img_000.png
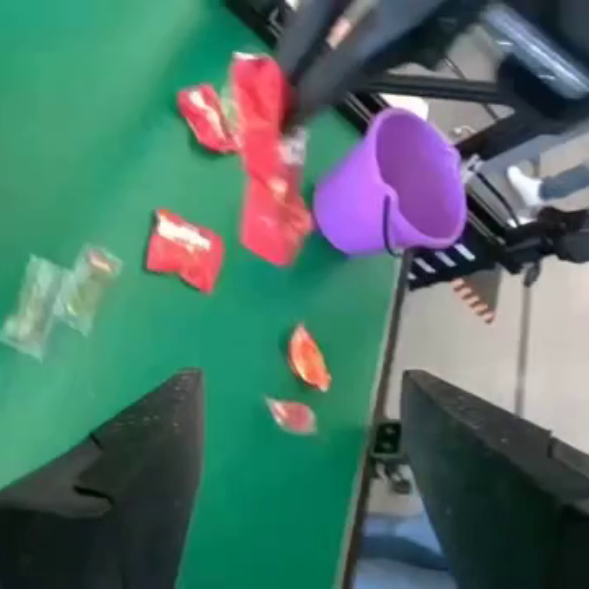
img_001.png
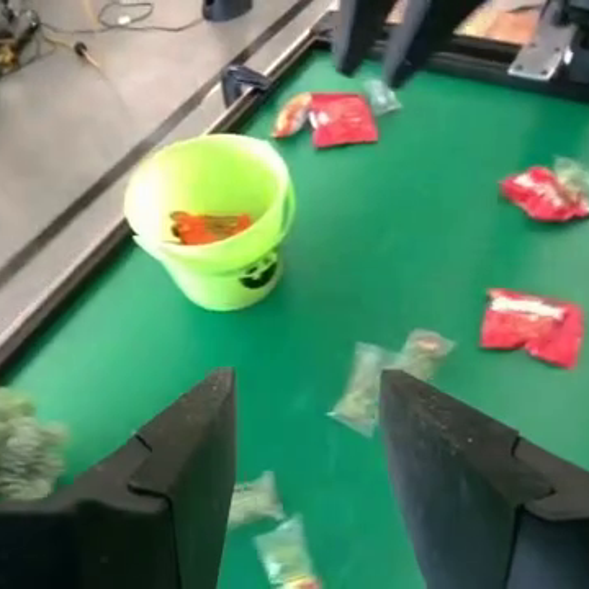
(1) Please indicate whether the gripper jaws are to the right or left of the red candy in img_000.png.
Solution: right
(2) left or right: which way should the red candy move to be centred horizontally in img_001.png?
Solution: left
